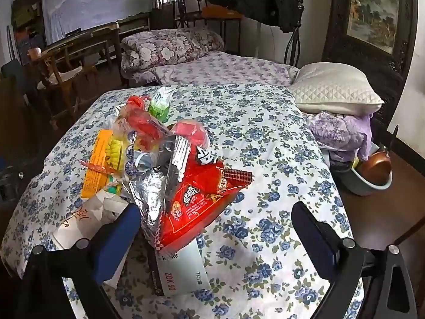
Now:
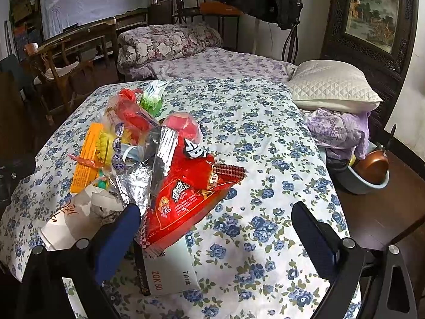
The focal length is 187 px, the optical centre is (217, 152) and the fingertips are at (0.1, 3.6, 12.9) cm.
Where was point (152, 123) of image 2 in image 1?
[163, 130]
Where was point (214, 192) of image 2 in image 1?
[223, 195]
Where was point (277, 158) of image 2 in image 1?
[282, 162]
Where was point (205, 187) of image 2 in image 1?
[215, 191]
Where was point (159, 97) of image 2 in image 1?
[167, 104]
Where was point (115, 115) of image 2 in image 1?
[127, 123]
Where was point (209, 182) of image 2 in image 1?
[219, 186]
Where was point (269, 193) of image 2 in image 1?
[275, 196]
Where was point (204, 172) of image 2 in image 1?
[214, 177]
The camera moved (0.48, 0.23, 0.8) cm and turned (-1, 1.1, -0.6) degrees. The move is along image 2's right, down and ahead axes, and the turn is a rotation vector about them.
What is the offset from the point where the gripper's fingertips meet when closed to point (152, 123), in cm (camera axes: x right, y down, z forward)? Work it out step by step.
Match in image 1: (163, 130)
Lens distortion: small
Without the rotation = (163, 130) rotated by (1, -1.1, 0.6) degrees = (159, 126)
Shift in x = 159 - 152 = 7 px, too small to triangulate
Depth by eye ~ 16.9 cm
Right of the camera ~ -6.1 cm
Down from the camera ~ -2.8 cm
From the fingertips = (right, down, depth) - fingertips = (-6.1, -2.8, 16.9) - (0.1, 3.6, 12.9) = (-6.2, -6.4, 4.0) cm
Between the fingers? no
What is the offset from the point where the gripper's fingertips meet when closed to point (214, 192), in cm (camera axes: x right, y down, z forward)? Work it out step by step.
Match in image 1: (223, 195)
Lens distortion: small
Without the rotation = (223, 195) rotated by (1, -1.1, 0.6) degrees = (219, 192)
Shift in x = 219 - 214 = 5 px, too small to triangulate
Depth by eye ~ 13.9 cm
Right of the camera = (x - centre x) * depth / focal length = (214 - 217) * 13.9 / 187 = -0.2 cm
Down from the camera = (y - centre y) * depth / focal length = (192 - 152) * 13.9 / 187 = 3.0 cm
From the fingertips = (right, down, depth) - fingertips = (-0.2, 3.0, 13.9) - (0.1, 3.6, 12.9) = (-0.3, -0.6, 1.0) cm
Between the fingers? maybe
